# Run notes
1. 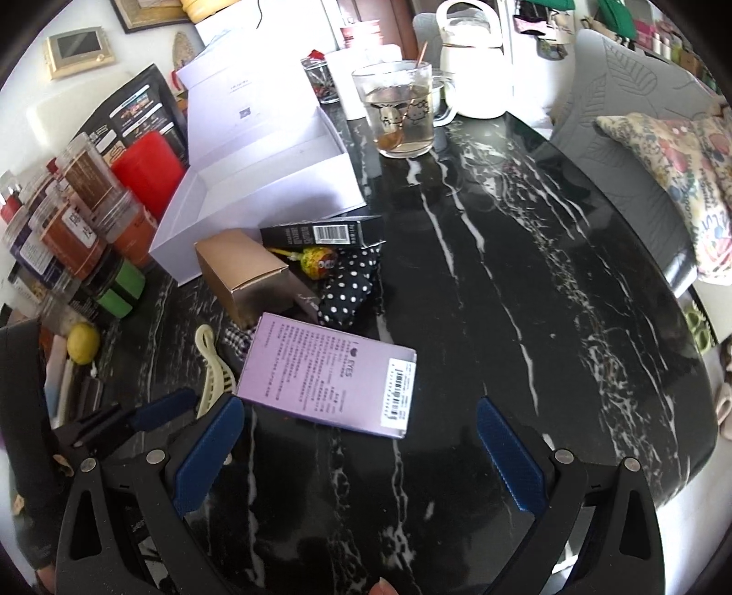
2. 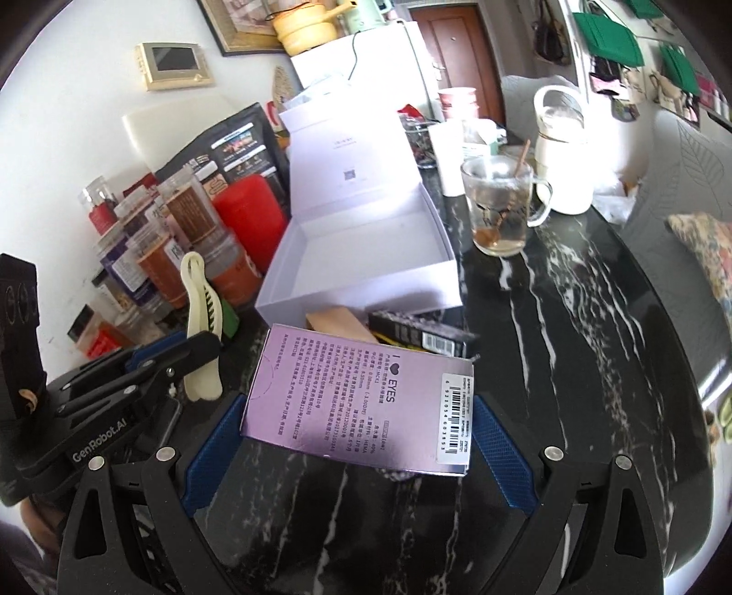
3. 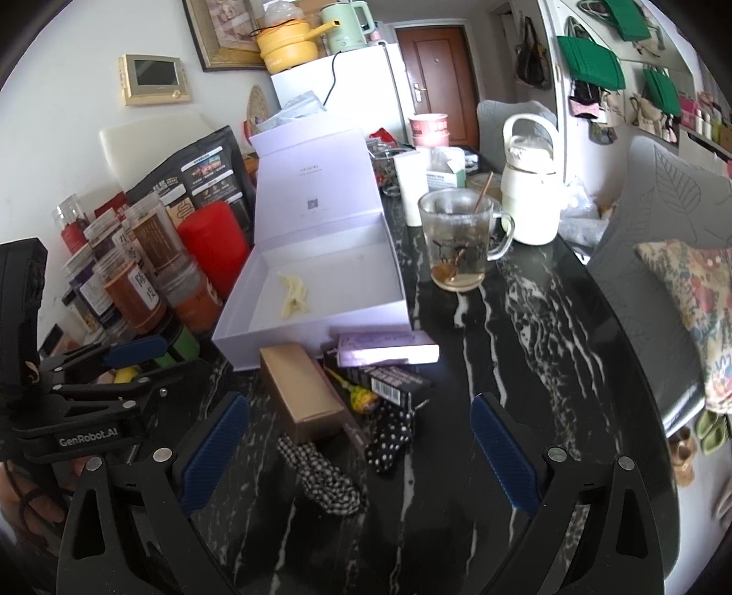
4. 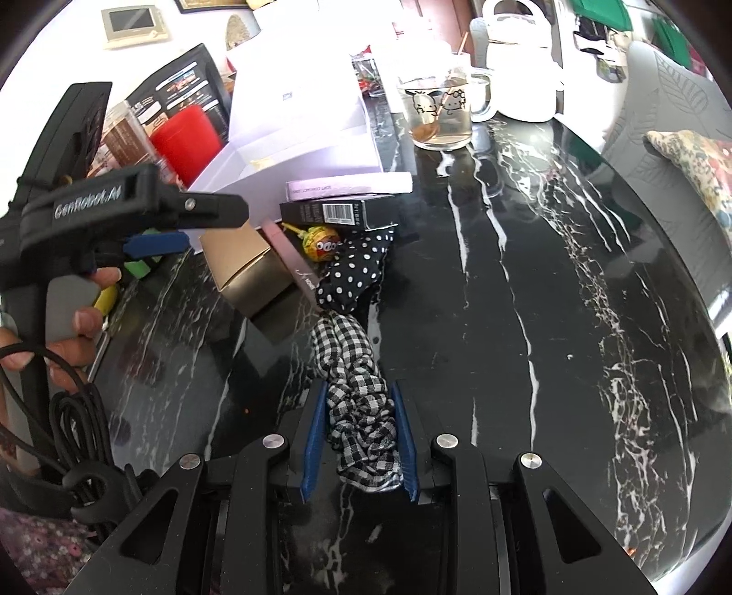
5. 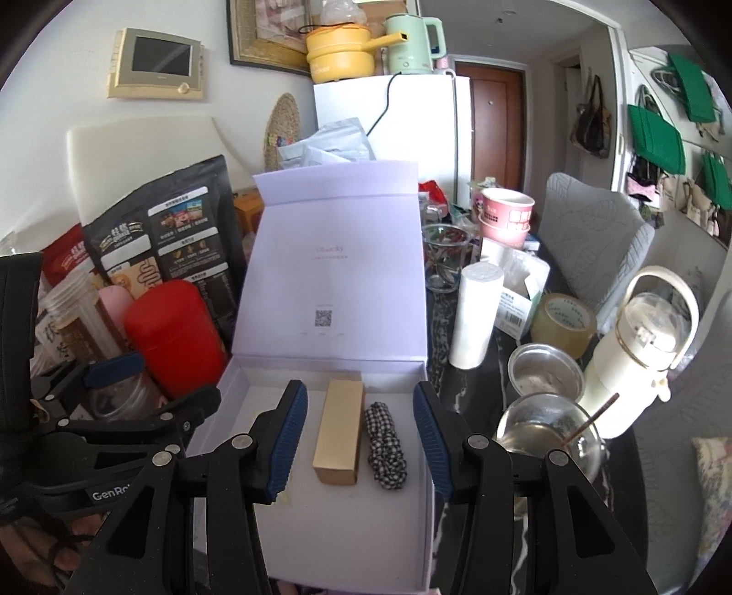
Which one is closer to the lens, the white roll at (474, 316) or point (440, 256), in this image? The white roll at (474, 316)
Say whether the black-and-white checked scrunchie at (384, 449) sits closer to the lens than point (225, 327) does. Yes
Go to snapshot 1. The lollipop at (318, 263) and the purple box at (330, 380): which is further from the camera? The lollipop
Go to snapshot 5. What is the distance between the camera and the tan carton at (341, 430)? Around 23.5 cm
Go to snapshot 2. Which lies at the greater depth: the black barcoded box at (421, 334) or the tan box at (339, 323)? The tan box
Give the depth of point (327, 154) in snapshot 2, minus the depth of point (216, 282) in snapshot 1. 26.7 cm
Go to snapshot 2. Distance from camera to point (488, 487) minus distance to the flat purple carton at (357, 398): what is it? Around 6.0 cm
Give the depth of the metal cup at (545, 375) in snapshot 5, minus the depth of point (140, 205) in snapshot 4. 21.4 cm
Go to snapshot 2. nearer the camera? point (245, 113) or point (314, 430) Point (314, 430)
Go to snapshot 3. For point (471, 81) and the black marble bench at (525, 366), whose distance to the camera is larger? Point (471, 81)
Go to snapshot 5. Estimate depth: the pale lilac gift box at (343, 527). Around 19.8 cm
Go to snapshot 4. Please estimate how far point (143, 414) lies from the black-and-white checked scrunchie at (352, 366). Around 19.4 cm
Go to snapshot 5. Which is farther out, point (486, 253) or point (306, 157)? Point (306, 157)
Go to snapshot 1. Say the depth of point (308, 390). Around 13.8 cm
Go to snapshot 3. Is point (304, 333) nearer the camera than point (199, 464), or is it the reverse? Point (199, 464)
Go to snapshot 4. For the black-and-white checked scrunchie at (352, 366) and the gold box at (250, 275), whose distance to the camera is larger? The gold box
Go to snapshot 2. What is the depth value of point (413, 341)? Around 23.8 cm
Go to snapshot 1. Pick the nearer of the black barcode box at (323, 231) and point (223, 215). The black barcode box at (323, 231)
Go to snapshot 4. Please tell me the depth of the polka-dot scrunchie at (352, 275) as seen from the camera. Around 16.0 cm
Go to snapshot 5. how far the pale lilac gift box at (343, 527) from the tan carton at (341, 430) Around 9.4 cm
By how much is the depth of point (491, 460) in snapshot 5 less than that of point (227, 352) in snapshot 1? 14.0 cm
